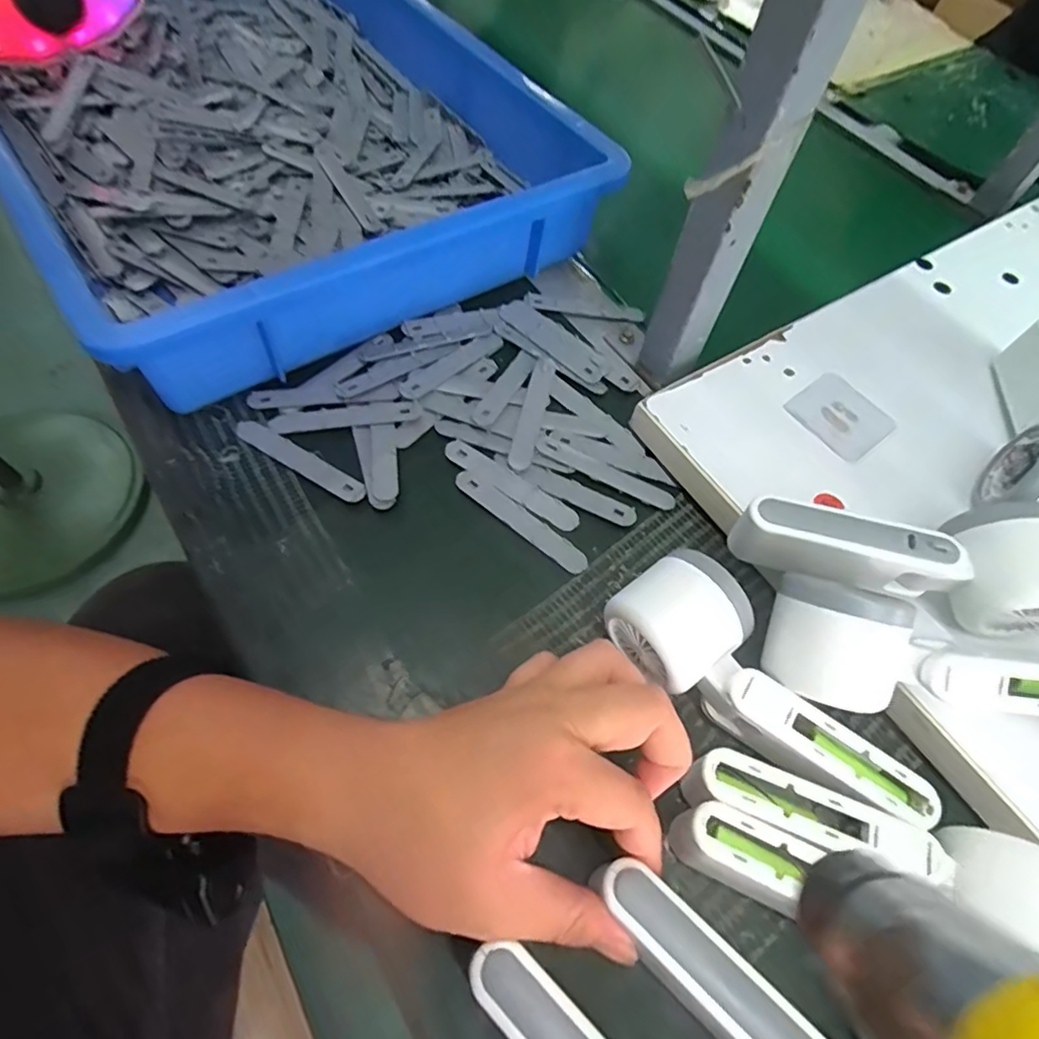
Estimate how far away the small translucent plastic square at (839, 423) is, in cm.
38.6
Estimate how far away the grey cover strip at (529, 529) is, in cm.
36.0
